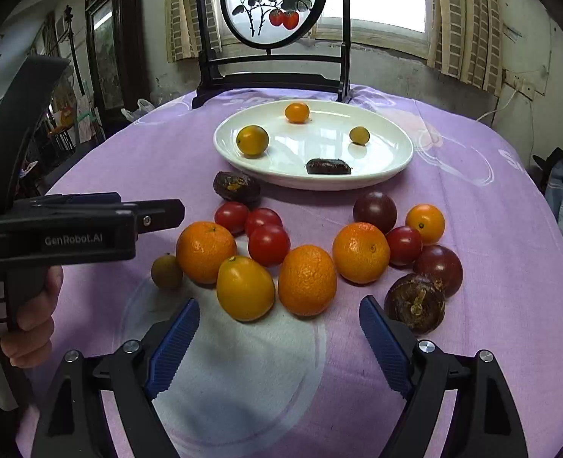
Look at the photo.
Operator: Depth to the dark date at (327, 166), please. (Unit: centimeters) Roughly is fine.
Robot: Its depth is about 21 cm.
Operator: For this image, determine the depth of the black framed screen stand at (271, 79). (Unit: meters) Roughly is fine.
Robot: Around 0.46 m.
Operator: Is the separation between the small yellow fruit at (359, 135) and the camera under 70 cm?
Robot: Yes
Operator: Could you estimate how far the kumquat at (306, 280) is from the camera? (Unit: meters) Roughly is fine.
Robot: I'd estimate 0.13 m.
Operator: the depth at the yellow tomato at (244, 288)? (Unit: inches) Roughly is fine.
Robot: Approximately 5 in.
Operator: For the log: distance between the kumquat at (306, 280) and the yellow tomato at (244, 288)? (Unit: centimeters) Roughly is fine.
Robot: About 4 cm, straight-line.
